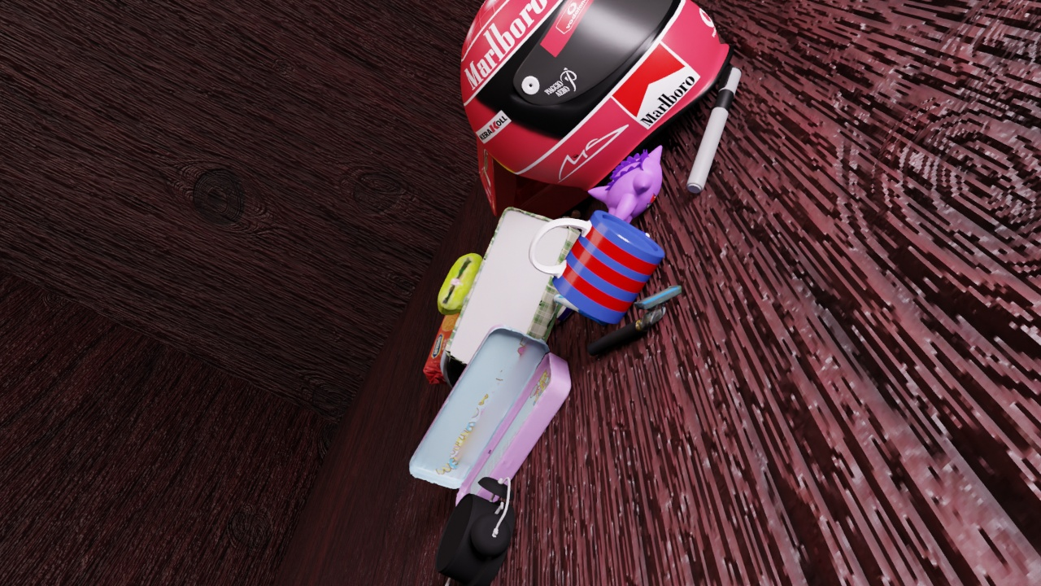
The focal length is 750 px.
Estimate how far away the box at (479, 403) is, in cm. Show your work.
Edges: (542, 340), (446, 488)
Actual span parallel to the image plane ≈ 18.7 cm
Apparent span = √((542 - 446)² + (488 - 340)²) = 176 px
Depth = focal length × actual span / apparent span = 750 × 18.7 / 176 = 79.7 cm
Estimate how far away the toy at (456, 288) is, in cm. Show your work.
Edges: (472, 253), (443, 314)
Actual span parallel to the image plane ≈ 9.2 cm
Apparent span = √((472 - 443)² + (314 - 253)²) = 68 px
Depth = focal length × actual span / apparent span = 750 × 9.2 / 68 = 101.5 cm
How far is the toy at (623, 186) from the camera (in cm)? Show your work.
Edges: (599, 200), (662, 146)
Actual span parallel to the image plane ≈ 8.6 cm
Apparent span = √((662 - 599)² + (200 - 146)²) = 83 px
Depth = focal length × actual span / apparent span = 750 × 8.6 / 83 = 77.7 cm
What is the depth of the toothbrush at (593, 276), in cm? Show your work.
Edges: (564, 262), (628, 309)
Actual span parallel to the image plane ≈ 8.5 cm
Apparent span = √((628 - 564)² + (309 - 262)²) = 79 px
Depth = focal length × actual span / apparent span = 750 × 8.5 / 79 = 80.7 cm
